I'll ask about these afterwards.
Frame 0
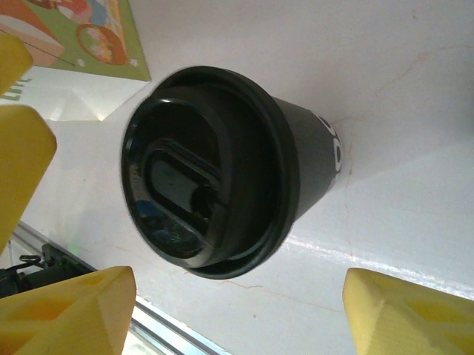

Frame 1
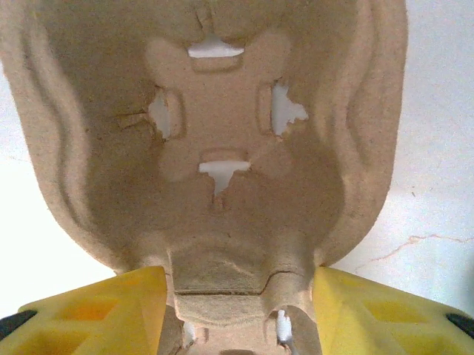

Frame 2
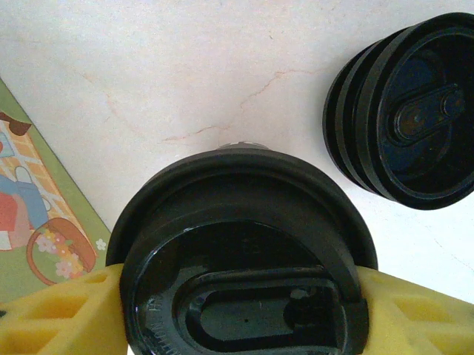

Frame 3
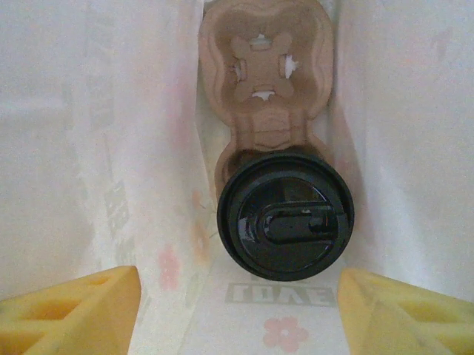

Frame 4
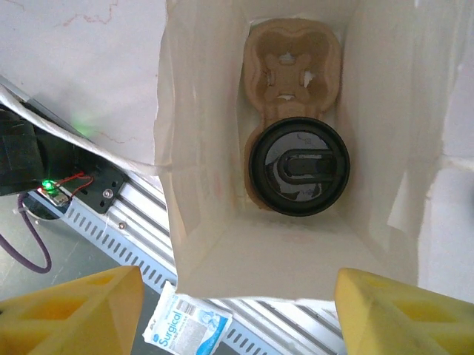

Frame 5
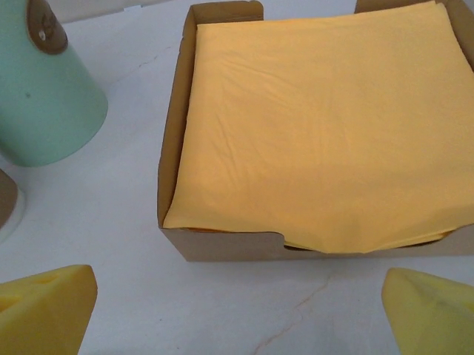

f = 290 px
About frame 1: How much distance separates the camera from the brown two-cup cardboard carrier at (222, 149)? Around 12 cm.
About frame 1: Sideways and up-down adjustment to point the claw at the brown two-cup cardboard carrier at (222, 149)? 1 cm to the left and 3 cm up to line up with the brown two-cup cardboard carrier at (222, 149).
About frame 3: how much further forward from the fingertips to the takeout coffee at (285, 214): Something like 8 cm.
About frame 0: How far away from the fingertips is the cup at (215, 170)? Approximately 4 cm.
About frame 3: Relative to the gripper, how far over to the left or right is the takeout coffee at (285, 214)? Roughly 3 cm to the right for the takeout coffee at (285, 214).
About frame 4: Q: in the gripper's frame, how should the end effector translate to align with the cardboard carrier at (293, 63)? That's 7 cm to the right and 4 cm up.
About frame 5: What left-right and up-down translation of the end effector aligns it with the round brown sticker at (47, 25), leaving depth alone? You'd go 13 cm to the left and 8 cm up.
